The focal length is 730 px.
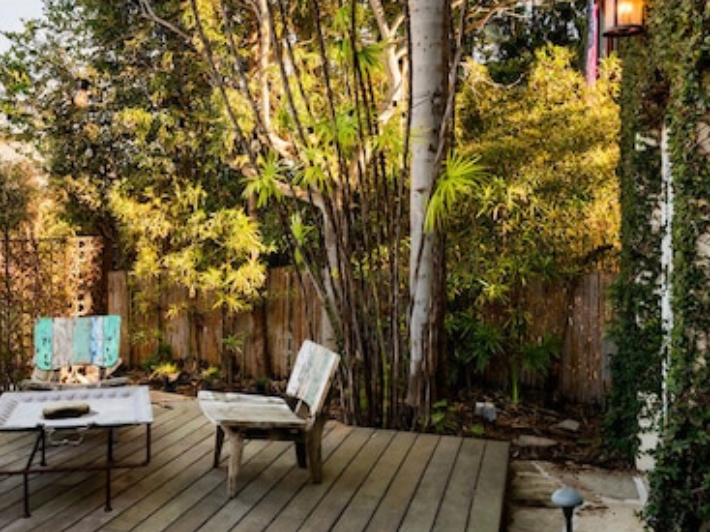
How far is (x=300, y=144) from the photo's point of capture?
4781mm

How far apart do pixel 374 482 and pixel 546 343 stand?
316cm

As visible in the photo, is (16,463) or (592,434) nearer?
(16,463)

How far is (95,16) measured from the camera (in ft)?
23.5

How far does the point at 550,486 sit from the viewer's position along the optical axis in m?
4.69

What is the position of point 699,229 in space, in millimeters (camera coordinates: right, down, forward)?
(1303, -147, 2998)

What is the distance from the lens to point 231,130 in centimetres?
638

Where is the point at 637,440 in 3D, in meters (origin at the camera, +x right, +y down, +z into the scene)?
(1.75, 1.09, 4.95)

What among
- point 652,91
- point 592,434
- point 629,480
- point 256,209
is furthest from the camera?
point 256,209

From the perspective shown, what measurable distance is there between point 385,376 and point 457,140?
9.18ft

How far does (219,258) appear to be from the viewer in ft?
22.7

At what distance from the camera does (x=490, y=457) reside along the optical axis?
4.42 meters

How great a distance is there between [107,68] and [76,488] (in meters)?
5.07

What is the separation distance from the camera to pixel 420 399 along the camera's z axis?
493cm

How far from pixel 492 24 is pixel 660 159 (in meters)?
6.44

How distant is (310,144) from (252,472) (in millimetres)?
2070

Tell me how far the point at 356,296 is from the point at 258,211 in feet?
8.77

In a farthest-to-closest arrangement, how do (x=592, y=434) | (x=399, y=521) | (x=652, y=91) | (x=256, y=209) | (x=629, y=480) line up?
1. (x=256, y=209)
2. (x=592, y=434)
3. (x=629, y=480)
4. (x=652, y=91)
5. (x=399, y=521)

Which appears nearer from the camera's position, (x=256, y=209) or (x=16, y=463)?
(x=16, y=463)

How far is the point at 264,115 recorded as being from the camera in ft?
19.8

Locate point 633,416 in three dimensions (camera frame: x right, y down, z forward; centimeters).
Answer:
(172, 94, 490)

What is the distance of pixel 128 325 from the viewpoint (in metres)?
7.43

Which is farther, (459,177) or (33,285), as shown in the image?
(33,285)
